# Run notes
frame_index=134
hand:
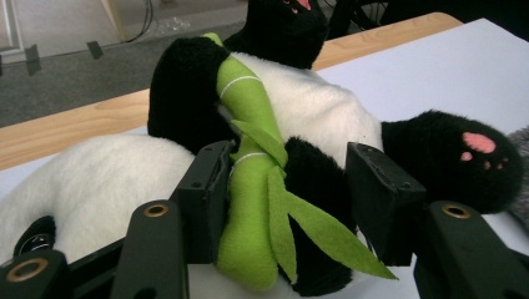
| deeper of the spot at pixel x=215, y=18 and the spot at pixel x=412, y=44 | The spot at pixel x=215, y=18. |
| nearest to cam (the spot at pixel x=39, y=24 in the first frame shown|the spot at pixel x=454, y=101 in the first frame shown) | The spot at pixel x=454, y=101 in the first frame shown. |
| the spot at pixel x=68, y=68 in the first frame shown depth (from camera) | 1.265 meters. |
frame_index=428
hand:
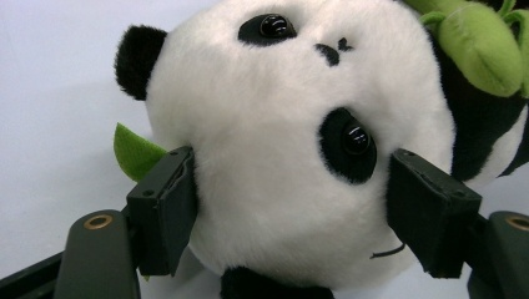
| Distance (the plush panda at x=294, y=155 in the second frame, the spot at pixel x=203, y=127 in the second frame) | 0.029 meters. |
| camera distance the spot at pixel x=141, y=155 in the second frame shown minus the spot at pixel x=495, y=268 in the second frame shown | 0.044 meters. |
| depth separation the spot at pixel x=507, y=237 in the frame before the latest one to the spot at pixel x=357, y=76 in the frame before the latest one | 0.104 meters. |
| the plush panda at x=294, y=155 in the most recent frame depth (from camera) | 0.077 meters. |
